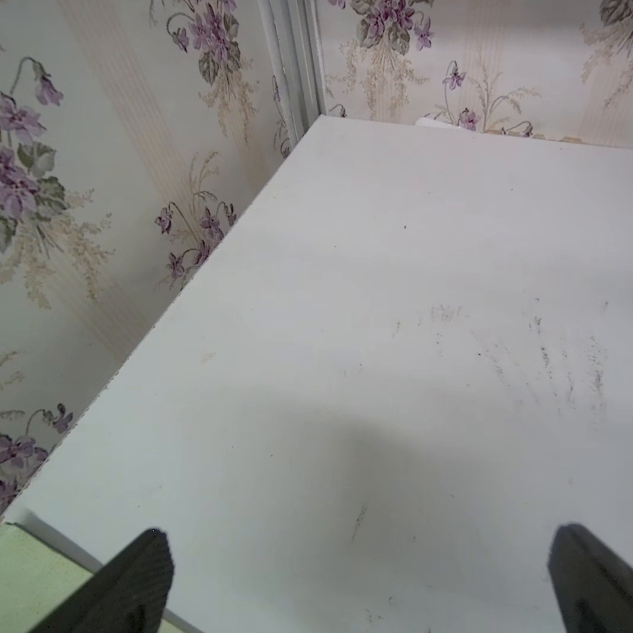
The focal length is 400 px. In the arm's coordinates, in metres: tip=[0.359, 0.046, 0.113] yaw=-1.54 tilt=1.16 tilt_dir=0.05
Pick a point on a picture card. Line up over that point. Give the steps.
Picture card: pixel (17, 595)
Going straight down, the gripper lands at: (378, 604)
Error right in the image: about -0.173 m
Error up in the image: about 0.005 m
Image right, in the arm's axes = (cos(yaw), sin(yaw)) = (cos(-1.54), sin(-1.54)) = (0.031, -1.000)
Image up, in the arm's axes = (-sin(yaw), cos(yaw)) = (1.000, 0.031)
Move = error right * image right + error up * image up = -0.173 * (0.031, -1.000) + 0.005 * (1.000, 0.031) = (0.000, 0.173) m
New position = tip + move = (0.359, 0.046) + (0.000, 0.173) = (0.359, 0.219) m
Distance to move = sqrt(0.000^2 + 0.173^2) = 0.173 m
Lined up to begin with (within 0.02 m)? 0.173 >= 0.02, so no
